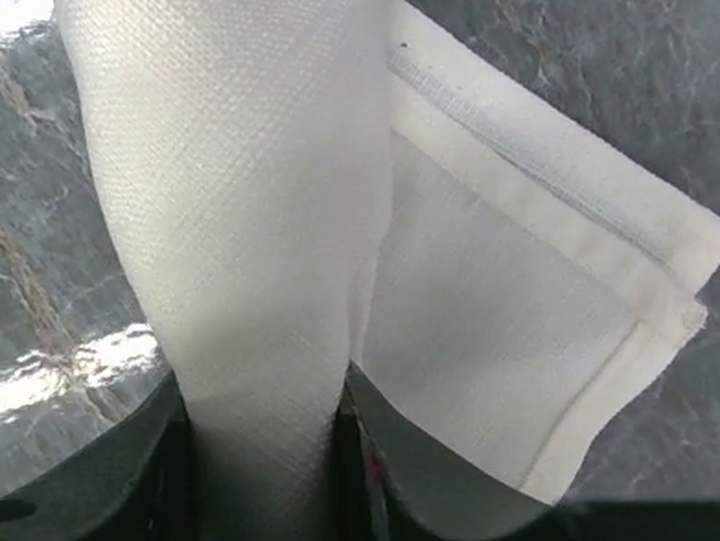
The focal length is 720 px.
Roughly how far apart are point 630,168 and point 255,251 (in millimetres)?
88

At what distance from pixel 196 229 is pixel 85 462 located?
1.43 inches

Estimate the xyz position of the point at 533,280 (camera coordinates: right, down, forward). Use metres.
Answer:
(0.036, 0.002, 0.157)

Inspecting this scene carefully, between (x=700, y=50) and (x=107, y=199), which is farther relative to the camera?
(x=700, y=50)

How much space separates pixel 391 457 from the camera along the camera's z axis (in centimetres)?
9.3

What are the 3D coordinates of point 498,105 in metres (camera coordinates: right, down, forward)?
(0.027, -0.033, 0.149)

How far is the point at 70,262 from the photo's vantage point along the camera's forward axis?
0.145 m

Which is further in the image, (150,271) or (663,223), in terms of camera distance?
(663,223)

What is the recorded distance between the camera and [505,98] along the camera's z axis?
149 millimetres

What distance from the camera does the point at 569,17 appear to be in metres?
0.147

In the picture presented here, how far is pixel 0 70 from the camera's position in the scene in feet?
0.443

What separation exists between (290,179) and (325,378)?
0.031 metres

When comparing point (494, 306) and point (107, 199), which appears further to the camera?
point (494, 306)

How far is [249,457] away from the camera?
108 millimetres

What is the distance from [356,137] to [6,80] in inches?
2.84

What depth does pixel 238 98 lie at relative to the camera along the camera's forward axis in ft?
0.336

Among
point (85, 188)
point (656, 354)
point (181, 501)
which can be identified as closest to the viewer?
point (181, 501)

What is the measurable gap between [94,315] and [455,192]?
80mm

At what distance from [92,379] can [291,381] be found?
2.53 inches

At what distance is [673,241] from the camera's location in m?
0.159

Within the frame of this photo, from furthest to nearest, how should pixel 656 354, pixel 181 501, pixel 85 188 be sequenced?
pixel 656 354 → pixel 85 188 → pixel 181 501

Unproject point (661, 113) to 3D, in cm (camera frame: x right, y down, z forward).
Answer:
(6.1, -3.2, 15.4)

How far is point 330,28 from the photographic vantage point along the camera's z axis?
0.113 metres
